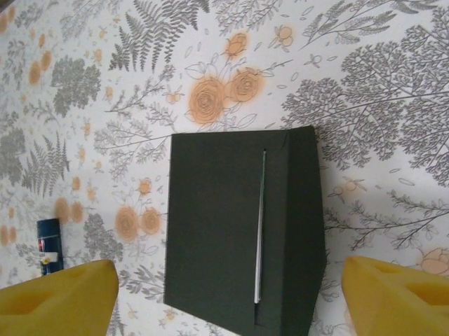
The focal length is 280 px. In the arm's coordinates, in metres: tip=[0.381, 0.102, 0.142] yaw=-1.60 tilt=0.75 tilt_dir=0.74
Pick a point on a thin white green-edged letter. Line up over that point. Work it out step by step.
Thin white green-edged letter: pixel (259, 231)
Where the gripper would land: (322, 225)
Error right in the image ≈ -0.050 m
Error up in the image ≈ -0.007 m
Image right, in the arm's axes = (cos(yaw), sin(yaw)) = (cos(-1.60), sin(-1.60)) = (-0.029, -1.000)
Image up, in the arm's axes = (-sin(yaw), cos(yaw)) = (1.000, -0.029)
Move = error right * image right + error up * image up = -0.050 * (-0.029, -1.000) + (-0.007) * (1.000, -0.029) = (-0.006, 0.050) m
New position = tip + move = (0.381, 0.102) + (-0.006, 0.050) = (0.375, 0.152) m
Length of the move = sqrt((-0.006)^2 + 0.050^2) = 0.050 m
Lined up already (within 0.02 m)? 0.050 >= 0.02, so no
